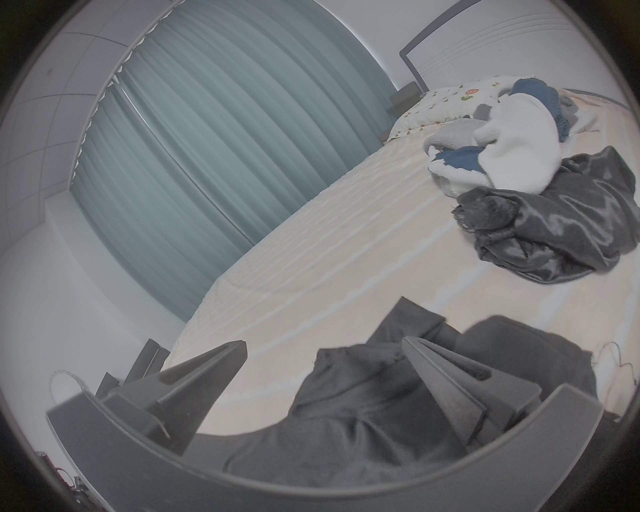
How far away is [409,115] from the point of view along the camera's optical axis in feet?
2.116

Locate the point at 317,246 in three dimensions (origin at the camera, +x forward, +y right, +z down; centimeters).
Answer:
(41.8, -0.5, -2.4)

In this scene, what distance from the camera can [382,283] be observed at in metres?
0.205

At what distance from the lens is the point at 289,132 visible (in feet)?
3.540

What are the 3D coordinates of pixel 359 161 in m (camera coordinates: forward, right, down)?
(1.219, 0.311, -0.729)

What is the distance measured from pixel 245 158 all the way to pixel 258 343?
1315mm

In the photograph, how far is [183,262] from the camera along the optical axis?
1469 mm

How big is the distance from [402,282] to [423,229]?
0.093m

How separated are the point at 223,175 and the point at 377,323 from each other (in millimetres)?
1471

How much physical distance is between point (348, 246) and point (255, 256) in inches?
25.64

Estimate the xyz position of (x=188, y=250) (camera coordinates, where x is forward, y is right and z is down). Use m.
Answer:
(1.419, -1.261, -0.054)

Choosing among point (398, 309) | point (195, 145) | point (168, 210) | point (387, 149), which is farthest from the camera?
point (168, 210)

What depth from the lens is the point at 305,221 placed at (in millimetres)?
692

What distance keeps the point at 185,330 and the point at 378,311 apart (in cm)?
109.9

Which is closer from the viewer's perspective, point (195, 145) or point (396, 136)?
point (396, 136)

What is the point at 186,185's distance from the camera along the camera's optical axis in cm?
115.7

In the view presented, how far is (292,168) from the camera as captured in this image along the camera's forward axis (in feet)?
3.940

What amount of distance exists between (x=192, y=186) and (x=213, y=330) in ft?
4.242

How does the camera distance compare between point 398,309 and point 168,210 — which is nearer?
point 398,309

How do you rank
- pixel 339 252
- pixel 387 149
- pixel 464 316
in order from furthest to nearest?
pixel 387 149 > pixel 339 252 > pixel 464 316

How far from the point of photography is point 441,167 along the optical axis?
0.642 feet

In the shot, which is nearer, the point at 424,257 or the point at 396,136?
the point at 424,257

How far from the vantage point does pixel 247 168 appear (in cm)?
117.1
